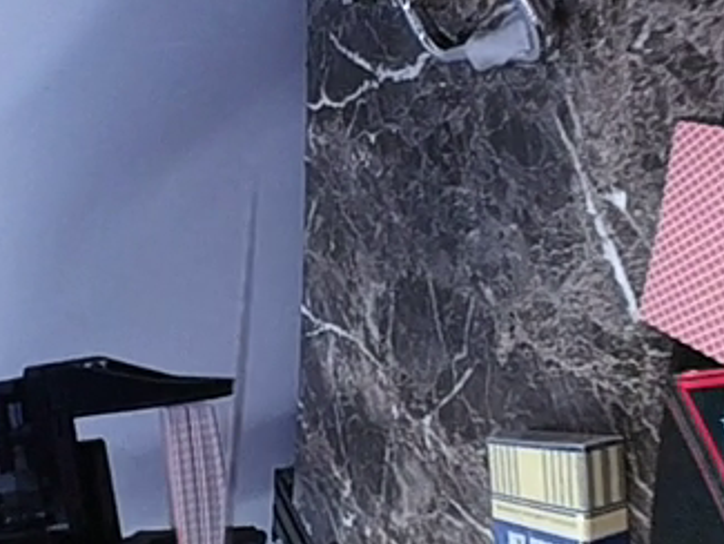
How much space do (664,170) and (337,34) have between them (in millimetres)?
306

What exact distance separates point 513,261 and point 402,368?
13.4 cm

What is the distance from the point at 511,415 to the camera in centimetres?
33.1

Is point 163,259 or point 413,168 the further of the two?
point 163,259

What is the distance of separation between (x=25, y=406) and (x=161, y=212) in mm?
327

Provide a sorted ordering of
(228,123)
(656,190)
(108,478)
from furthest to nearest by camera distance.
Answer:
(228,123)
(108,478)
(656,190)

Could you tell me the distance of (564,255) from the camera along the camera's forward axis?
0.288 meters

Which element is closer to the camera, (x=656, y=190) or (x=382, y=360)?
(x=656, y=190)

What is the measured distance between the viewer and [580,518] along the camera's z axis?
251 millimetres

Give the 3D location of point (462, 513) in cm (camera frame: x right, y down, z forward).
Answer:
(5.3, 12.2, 37.5)

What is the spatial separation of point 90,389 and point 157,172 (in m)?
0.323

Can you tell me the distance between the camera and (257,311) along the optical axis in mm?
646

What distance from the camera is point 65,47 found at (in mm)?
528

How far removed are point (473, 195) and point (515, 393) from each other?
9.1cm

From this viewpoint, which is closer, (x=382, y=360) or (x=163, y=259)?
(x=382, y=360)

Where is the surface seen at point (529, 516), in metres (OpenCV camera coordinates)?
(0.067, 0.093, 0.282)

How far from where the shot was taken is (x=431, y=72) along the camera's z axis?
377 mm

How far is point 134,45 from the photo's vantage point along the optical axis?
548 millimetres

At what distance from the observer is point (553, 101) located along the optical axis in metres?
0.285

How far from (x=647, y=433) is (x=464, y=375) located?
0.129 metres

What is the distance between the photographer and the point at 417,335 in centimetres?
41.8

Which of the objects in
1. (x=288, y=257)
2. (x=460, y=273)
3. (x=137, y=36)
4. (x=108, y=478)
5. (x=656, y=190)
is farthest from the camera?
(x=288, y=257)

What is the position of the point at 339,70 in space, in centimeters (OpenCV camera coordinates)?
(-1.3, -13.3, 49.5)
